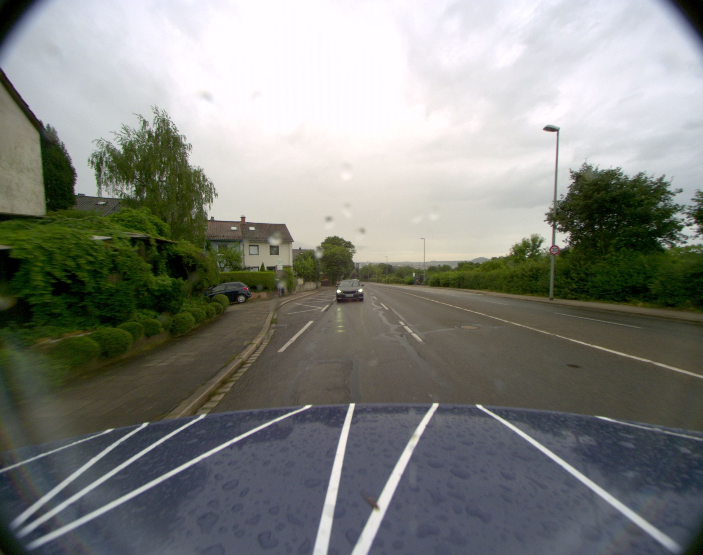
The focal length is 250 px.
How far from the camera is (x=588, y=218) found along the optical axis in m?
13.8

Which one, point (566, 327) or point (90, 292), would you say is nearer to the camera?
point (90, 292)

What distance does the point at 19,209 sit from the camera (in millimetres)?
8276

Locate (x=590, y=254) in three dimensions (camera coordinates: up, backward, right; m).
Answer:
(1.53, -14.47, 13.95)

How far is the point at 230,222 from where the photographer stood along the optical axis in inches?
1328

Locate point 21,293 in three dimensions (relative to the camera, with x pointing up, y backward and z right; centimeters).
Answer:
(-19, -356, -479)

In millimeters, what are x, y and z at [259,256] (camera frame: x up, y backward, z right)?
(3006, -31444, -11822)

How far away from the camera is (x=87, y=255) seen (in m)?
4.39

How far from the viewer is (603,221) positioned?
13.7 meters

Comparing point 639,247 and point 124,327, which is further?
point 639,247

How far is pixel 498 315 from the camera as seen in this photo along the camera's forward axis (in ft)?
33.4

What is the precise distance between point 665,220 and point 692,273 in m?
4.45

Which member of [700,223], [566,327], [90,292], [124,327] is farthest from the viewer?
[700,223]

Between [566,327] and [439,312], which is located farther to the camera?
[439,312]

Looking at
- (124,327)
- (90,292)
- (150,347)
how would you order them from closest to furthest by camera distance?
(90,292) < (124,327) < (150,347)

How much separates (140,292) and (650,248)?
20989mm

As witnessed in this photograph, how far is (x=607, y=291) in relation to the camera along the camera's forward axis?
12.9 meters

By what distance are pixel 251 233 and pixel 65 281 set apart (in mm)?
29550

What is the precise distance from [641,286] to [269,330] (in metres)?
16.8

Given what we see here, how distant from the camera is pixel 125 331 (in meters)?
4.76

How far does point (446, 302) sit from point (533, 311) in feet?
15.3

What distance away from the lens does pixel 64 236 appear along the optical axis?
5.07 metres

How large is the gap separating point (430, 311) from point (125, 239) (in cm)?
1095
